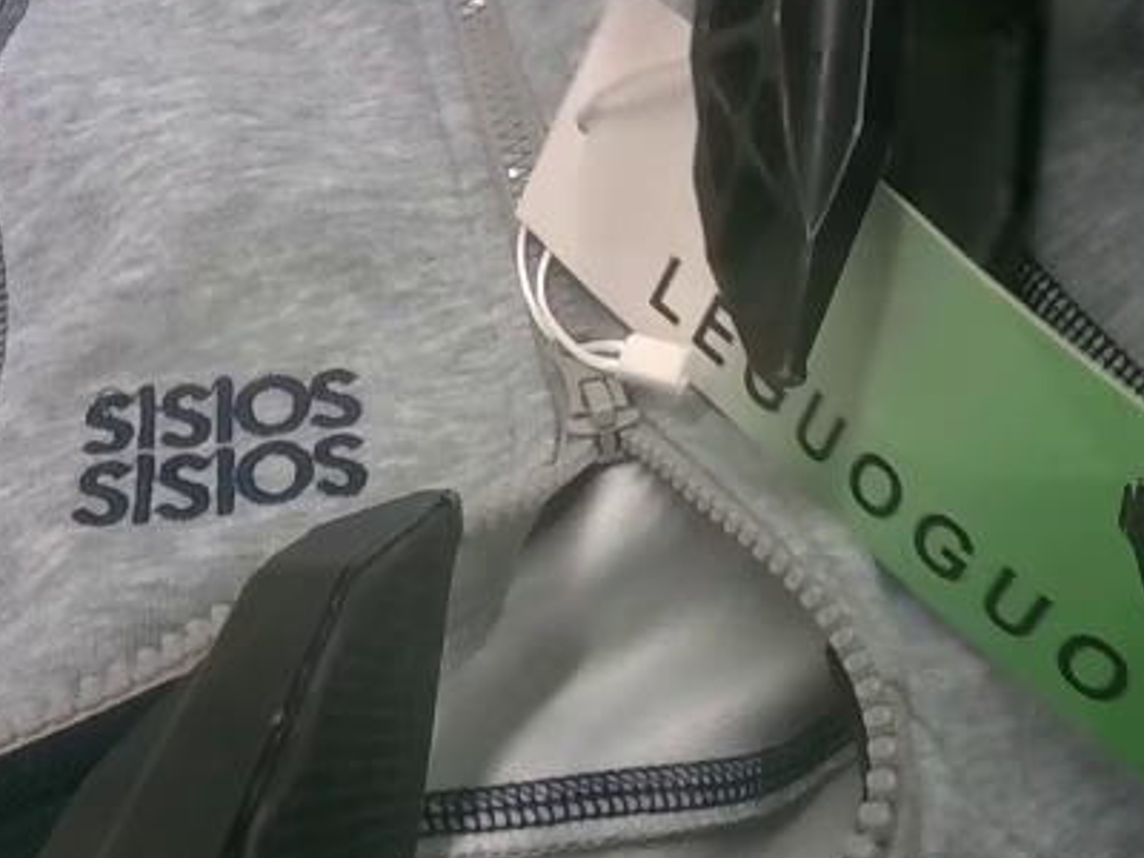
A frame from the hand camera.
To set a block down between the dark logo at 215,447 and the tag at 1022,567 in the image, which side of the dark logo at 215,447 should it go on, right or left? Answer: right
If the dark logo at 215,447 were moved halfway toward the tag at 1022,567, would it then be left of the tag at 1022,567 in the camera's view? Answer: yes
